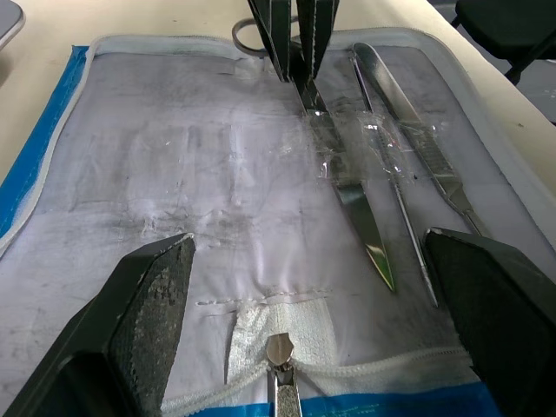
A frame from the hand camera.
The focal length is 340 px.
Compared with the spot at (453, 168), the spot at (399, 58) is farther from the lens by 4.7 centimetres.
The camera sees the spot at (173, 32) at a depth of 19.0 centimetres.
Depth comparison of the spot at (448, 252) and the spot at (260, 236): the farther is the spot at (260, 236).
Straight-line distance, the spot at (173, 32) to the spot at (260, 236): 14.7 centimetres.
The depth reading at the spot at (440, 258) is 9.0 centimetres.
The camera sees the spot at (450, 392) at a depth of 7.9 centimetres.
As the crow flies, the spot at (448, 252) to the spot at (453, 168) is 4.9 centimetres.
